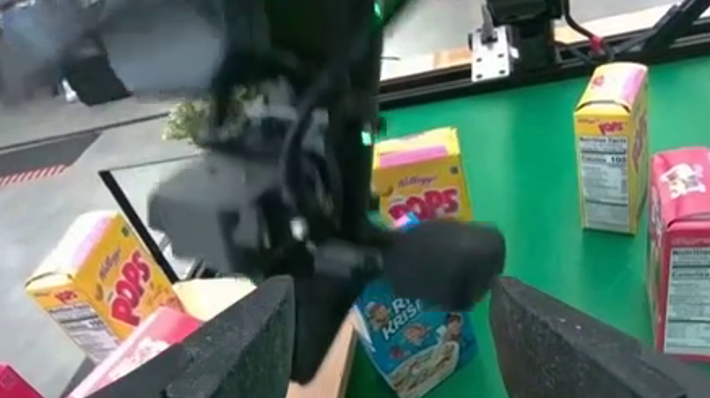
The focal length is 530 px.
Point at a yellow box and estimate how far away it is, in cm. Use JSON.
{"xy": [610, 114], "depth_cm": 38.9}
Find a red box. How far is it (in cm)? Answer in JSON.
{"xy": [701, 223], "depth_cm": 28.3}
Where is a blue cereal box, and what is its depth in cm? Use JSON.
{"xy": [418, 340], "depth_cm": 35.8}
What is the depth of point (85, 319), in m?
0.359
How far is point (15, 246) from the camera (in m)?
2.695
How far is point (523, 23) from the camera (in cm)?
66.8
